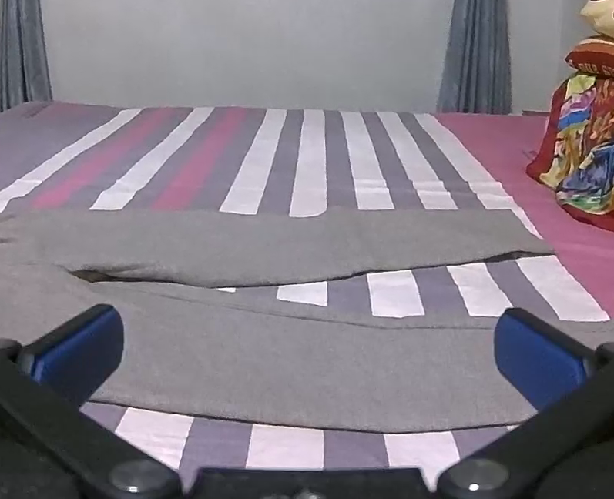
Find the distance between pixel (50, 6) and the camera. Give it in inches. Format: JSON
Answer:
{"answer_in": 78.1}
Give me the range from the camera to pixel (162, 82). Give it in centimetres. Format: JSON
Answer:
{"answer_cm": 213.7}
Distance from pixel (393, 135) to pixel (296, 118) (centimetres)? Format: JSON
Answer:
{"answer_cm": 26.5}
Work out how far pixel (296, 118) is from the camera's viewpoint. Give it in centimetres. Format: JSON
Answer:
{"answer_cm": 141.0}
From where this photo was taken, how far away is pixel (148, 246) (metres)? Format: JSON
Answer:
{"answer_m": 0.709}
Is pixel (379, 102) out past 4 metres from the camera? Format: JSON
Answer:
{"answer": false}
